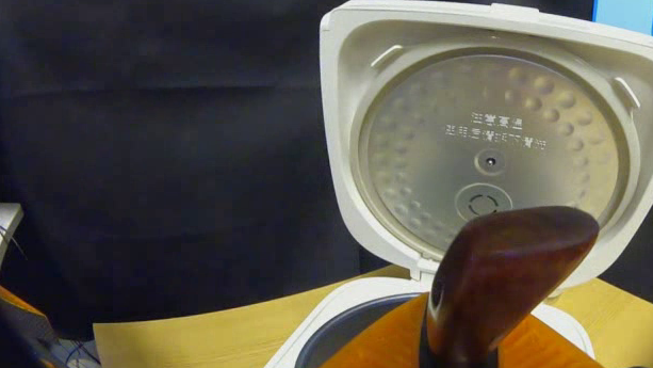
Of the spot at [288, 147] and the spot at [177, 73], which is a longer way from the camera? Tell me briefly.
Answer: The spot at [288, 147], it's more distant.
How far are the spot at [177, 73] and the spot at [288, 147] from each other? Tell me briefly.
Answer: Roughly 15.6 inches.
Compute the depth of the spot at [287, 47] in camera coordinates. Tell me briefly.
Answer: The camera is 34.2 inches from the spot at [287, 47].
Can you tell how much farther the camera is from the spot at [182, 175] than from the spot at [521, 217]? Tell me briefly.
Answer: Close to 31.1 inches.
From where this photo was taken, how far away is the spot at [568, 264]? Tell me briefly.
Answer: I'd say 2.4 inches.
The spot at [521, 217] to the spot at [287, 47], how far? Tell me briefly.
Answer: I'd say 36.2 inches.
